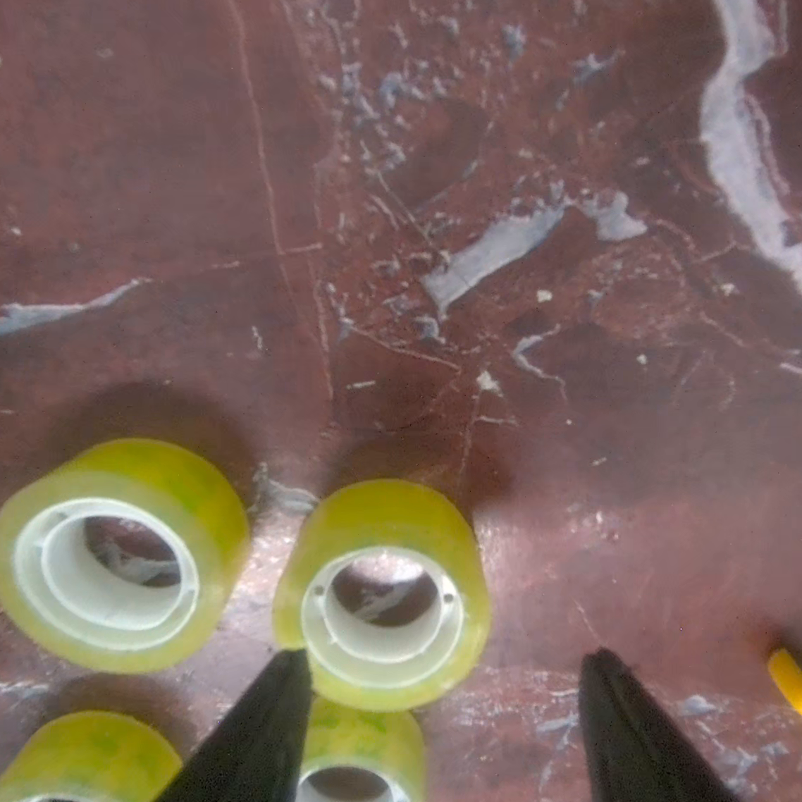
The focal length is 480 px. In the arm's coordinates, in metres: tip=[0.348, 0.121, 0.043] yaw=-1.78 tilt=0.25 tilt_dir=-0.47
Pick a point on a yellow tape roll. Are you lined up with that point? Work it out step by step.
Yellow tape roll: at (118, 626)
Where the gripper would land: (442, 623)
Error right in the picture ≈ -0.073 m
Error up in the picture ≈ 0.001 m
Picture right, in the arm's axes = (cos(yaw), sin(yaw)) = (cos(-1.78), sin(-1.78)) = (-0.208, -0.978)
Picture up, in the arm's axes = (-sin(yaw), cos(yaw)) = (0.978, -0.208)
Move = error right × picture right + error up × picture up = -0.073 × (-0.208, -0.978) + 0.001 × (0.978, -0.208) = (0.016, 0.071) m
Goal = tip + move = (0.348, 0.121) + (0.016, 0.071) = (0.364, 0.192) m
Length of the move = √(0.016² + 0.071²) = 0.073 m
Lined up (within 0.02 m)? 0.073 ≥ 0.02, so no
